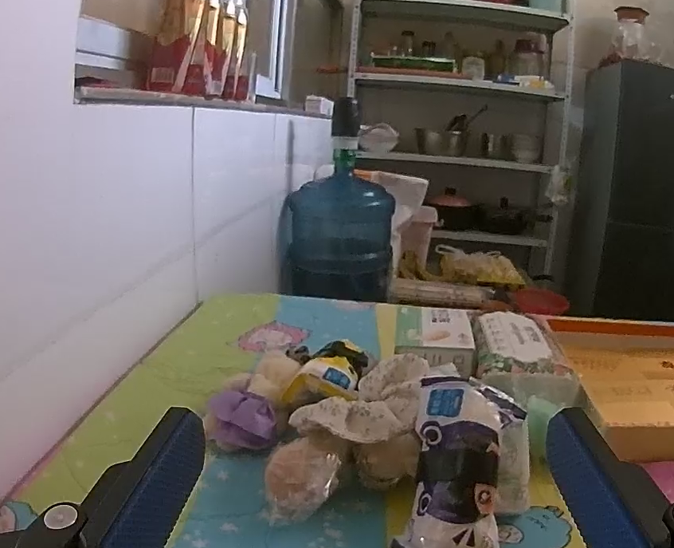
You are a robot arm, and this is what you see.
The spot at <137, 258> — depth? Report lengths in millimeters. 509 mm
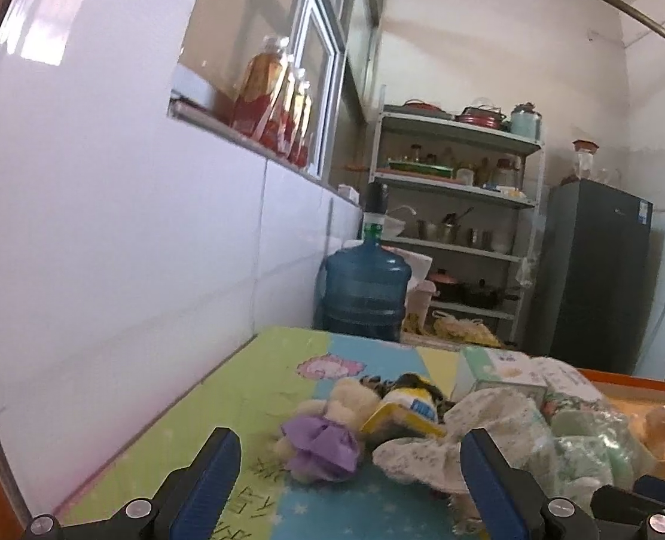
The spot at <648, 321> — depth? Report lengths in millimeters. 1701 mm
